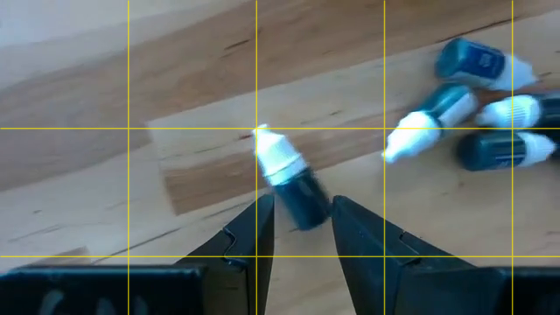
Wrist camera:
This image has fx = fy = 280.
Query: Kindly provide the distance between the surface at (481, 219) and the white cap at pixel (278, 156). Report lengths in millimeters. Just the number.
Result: 117
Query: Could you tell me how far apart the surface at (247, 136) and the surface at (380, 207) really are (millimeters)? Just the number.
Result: 74
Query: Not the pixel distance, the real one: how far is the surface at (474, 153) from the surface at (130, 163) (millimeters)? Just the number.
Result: 160
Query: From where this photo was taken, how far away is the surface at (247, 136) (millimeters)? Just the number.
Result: 131
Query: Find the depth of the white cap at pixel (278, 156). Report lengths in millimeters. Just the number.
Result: 122
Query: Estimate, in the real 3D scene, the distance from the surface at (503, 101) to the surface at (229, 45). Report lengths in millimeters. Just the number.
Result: 136
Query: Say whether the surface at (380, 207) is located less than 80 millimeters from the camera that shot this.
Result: no
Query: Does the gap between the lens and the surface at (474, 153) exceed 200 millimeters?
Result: no
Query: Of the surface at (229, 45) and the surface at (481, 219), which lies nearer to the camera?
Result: surface at (229, 45)
